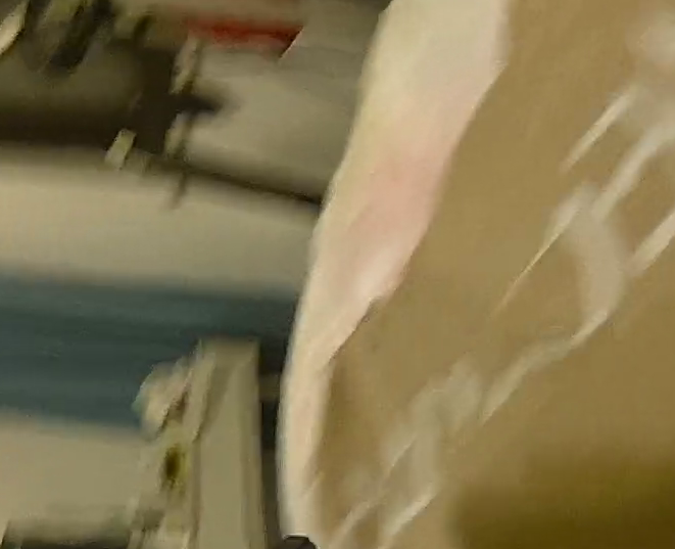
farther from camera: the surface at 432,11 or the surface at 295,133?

the surface at 295,133

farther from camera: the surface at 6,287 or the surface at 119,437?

the surface at 119,437

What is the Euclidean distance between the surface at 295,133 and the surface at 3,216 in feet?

about 2.8 ft

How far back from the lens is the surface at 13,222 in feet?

about 6.4 ft

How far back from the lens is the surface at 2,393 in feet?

about 7.1 ft

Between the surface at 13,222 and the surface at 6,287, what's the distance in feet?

about 0.6 ft

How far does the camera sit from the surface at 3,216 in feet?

about 6.4 ft

